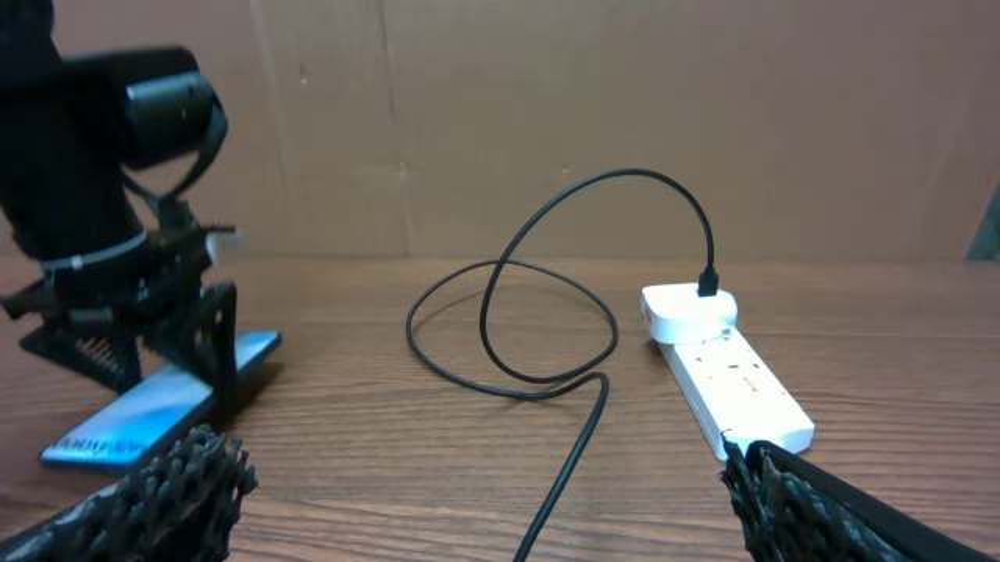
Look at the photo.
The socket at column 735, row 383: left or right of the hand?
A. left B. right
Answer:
B
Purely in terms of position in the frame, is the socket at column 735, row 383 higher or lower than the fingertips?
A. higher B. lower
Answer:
A
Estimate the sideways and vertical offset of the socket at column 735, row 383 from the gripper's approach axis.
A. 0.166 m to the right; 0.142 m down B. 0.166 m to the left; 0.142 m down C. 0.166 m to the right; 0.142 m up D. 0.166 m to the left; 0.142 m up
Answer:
A
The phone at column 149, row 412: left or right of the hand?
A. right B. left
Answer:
B
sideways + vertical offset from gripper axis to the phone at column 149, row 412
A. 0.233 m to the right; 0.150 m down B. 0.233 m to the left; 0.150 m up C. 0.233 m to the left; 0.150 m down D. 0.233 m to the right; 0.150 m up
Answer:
C
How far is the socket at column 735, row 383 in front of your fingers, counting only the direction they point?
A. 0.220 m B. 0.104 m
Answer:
A
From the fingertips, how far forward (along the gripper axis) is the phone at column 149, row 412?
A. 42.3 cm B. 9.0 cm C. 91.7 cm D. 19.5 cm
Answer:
D
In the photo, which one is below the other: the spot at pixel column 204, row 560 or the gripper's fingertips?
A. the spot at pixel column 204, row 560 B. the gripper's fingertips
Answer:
A
